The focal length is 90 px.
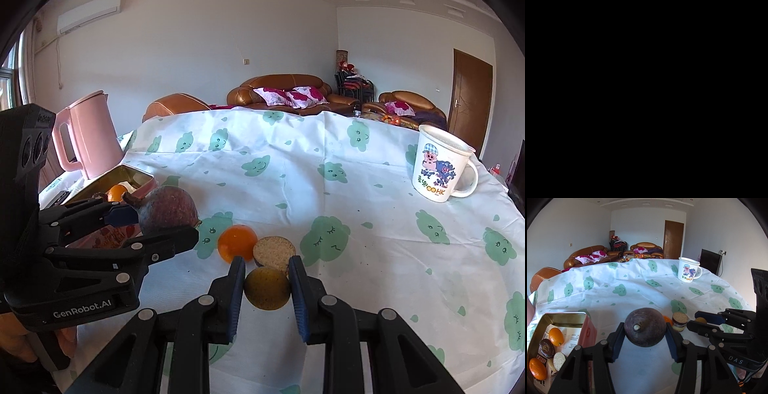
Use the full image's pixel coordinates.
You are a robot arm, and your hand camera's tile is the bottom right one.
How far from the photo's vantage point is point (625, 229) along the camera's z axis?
3281mm

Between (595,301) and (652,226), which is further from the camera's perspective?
(652,226)

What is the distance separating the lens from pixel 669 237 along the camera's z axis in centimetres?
332.7

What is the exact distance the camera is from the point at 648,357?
0.423 feet

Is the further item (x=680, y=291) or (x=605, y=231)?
(x=605, y=231)

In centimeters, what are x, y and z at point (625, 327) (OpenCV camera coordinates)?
(-2.1, 2.9, 9.7)

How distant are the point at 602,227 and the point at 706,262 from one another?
3997mm

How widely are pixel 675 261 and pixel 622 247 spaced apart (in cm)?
375.9

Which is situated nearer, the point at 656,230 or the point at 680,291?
the point at 680,291

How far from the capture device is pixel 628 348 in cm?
14.1

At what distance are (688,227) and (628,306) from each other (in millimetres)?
4208

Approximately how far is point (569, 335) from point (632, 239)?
4499 mm

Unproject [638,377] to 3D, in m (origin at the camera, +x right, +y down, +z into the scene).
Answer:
(-0.009, 0.111, 0.101)

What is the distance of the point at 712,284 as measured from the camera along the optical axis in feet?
1.058

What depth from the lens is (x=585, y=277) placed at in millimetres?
292

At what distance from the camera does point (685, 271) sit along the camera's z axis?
1.118 ft

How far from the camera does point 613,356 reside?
64 millimetres
